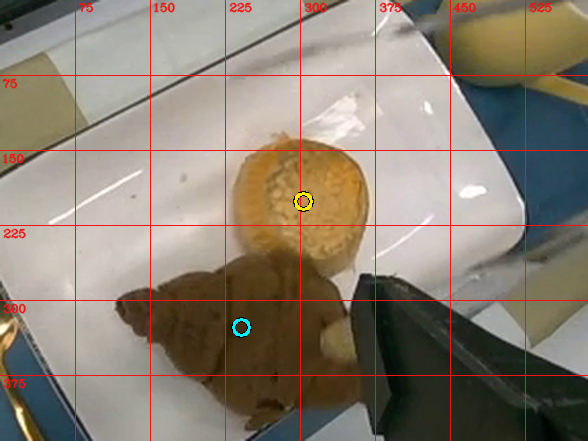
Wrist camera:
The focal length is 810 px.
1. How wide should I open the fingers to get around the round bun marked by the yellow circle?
approximately 61 mm
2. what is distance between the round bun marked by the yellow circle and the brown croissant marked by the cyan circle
approximately 69 mm
